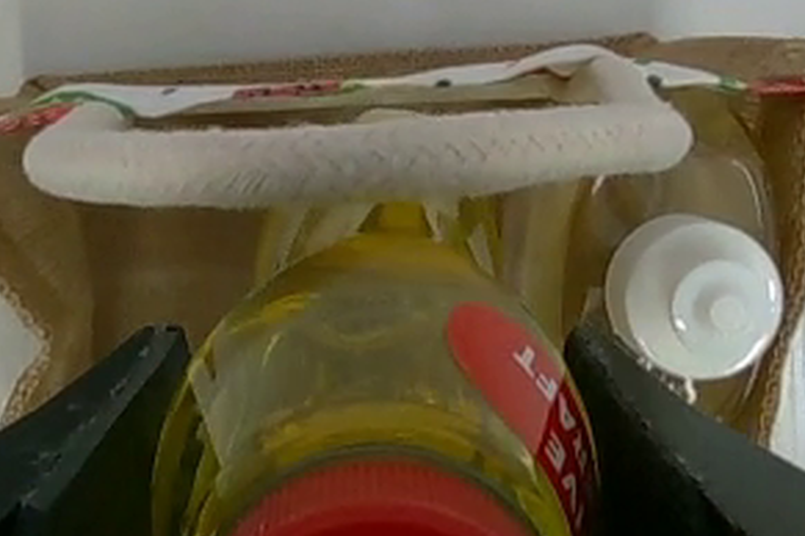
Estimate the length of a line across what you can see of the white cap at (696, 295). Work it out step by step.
Actual size ~ 3.3 cm
Opposite edges: (628, 236), (761, 352)
Size in the image = sqrt((761 - 628)**2 + (352 - 236)**2) = 176 px
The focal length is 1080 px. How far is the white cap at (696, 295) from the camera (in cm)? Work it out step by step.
Depth = focal length * actual size / size in the image = 1080 * 3.3 / 176 = 20.2 cm
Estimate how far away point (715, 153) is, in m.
0.23
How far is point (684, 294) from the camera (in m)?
0.20
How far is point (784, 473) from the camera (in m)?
0.09
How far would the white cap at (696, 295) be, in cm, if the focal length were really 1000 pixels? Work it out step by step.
Depth = focal length * actual size / size in the image = 1000 * 3.3 / 176 = 18.8 cm
